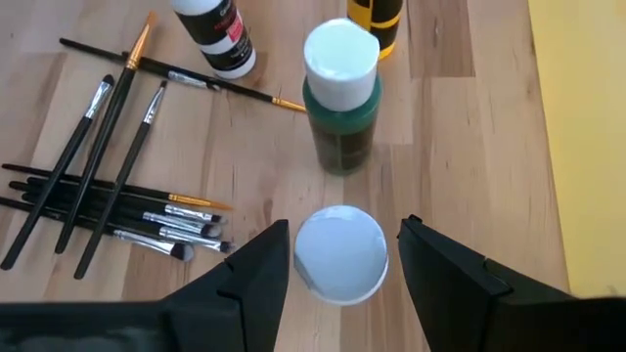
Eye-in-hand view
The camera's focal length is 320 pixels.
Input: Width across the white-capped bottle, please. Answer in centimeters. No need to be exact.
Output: ~3 centimeters.
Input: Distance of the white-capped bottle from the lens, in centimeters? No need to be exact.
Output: ~10 centimeters.
